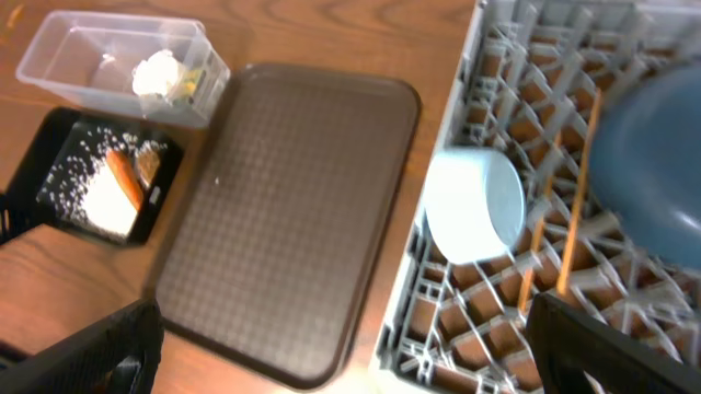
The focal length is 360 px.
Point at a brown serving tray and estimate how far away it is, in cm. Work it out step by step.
Pixel: (271, 256)
Edges: (238, 361), (327, 71)
Span in the image = √((327 − 238)² + (361 − 71)²) = 303 px
Physical span ≈ 41.2 cm
Depth = focal length × physical span ÷ span in the image = 360 × 41.2 ÷ 303 = 49.0 cm
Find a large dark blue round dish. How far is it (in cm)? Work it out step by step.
Pixel: (646, 147)
Edges: (645, 83), (645, 247)
Span in the image = 247 − 83 = 164 px
Physical span ≈ 15.4 cm
Depth = focal length × physical span ÷ span in the image = 360 × 15.4 ÷ 164 = 33.8 cm
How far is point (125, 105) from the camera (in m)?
0.527
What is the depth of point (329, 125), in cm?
50.2
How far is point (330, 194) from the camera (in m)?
0.472
